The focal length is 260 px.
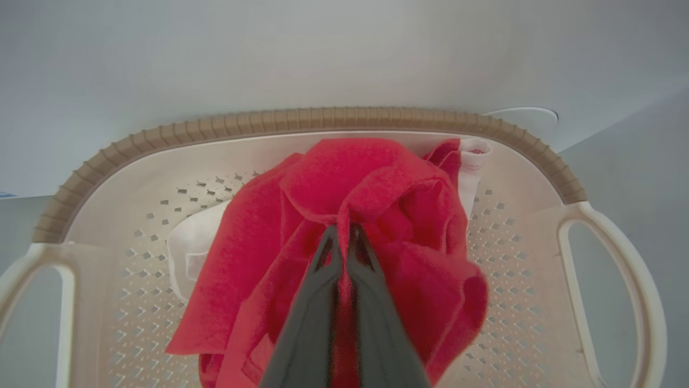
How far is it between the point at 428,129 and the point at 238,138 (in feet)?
0.401

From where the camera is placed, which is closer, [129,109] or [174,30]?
[174,30]

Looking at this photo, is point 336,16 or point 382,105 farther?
point 382,105

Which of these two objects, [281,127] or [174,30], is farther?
[281,127]

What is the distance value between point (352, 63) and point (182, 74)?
0.304 ft

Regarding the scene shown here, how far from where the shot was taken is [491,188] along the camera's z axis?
0.174 meters

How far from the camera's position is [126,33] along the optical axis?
10.9 cm

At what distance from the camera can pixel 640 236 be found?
33.6cm

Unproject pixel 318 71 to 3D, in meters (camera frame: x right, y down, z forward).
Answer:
(-0.016, -0.078, 0.148)

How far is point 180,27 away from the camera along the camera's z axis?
11.0 cm

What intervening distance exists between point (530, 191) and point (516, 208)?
16 mm

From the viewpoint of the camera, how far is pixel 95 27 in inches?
4.05

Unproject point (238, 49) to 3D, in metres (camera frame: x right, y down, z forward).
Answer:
(-0.053, -0.078, 0.126)

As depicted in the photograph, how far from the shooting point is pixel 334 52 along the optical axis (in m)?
0.135

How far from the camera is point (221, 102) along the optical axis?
0.163m

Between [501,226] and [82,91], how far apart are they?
267 mm

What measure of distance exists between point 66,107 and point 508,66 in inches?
10.85

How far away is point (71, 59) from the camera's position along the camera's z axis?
0.380ft

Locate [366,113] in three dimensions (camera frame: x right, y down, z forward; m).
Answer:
(0.014, -0.062, 0.173)

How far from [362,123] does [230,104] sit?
86 mm

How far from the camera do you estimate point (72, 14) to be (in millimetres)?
95
